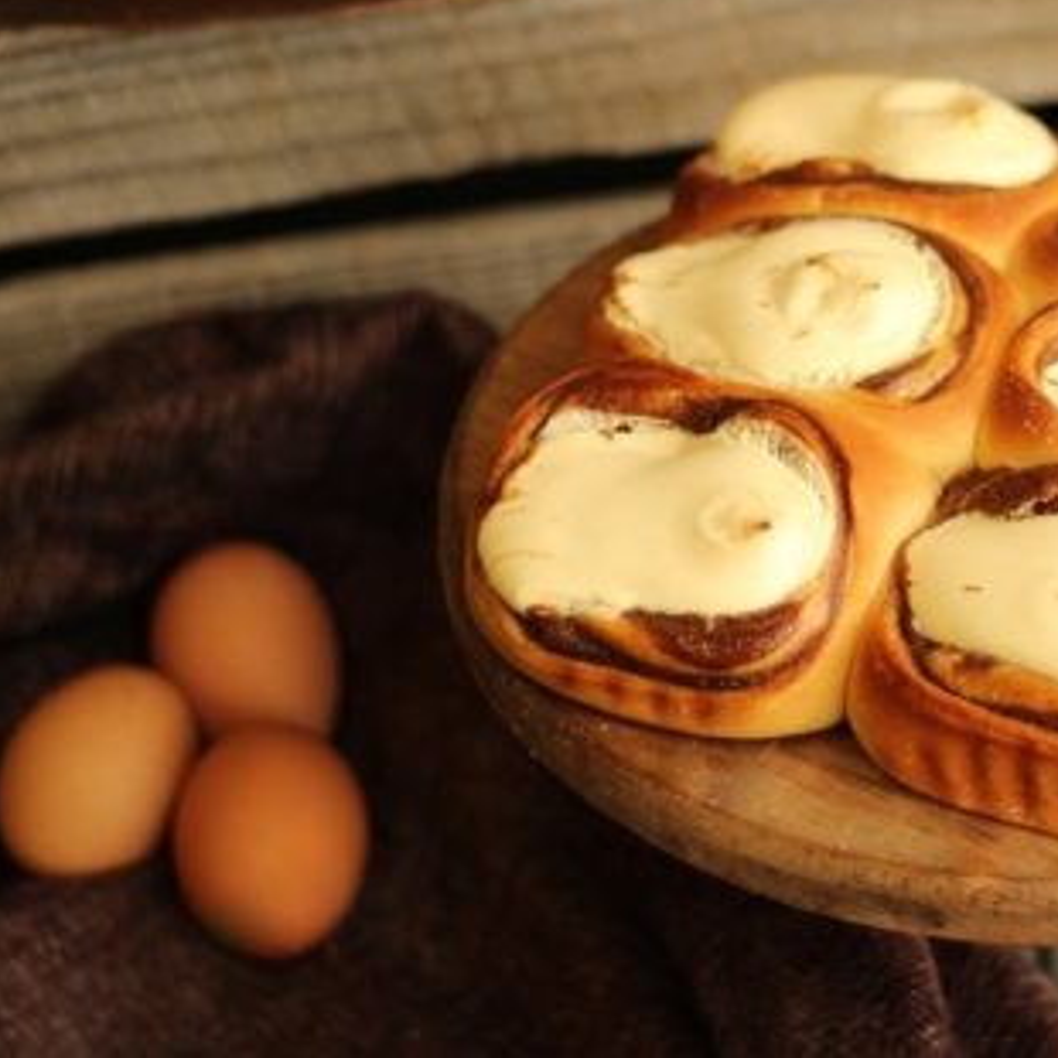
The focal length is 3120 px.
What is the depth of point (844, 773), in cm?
61.8
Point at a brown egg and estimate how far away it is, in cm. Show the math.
Location: (271, 841)
Opposite edges: (267, 957), (271, 725)
Apparent size = √((271 − 267)² + (957 − 725)²) = 232 px
Real size ≈ 5.6 cm
Depth = focal length × real size ÷ apparent size = 3120 × 5.6 ÷ 232 = 75.3 cm
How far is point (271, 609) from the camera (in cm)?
81.3
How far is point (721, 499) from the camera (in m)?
0.623
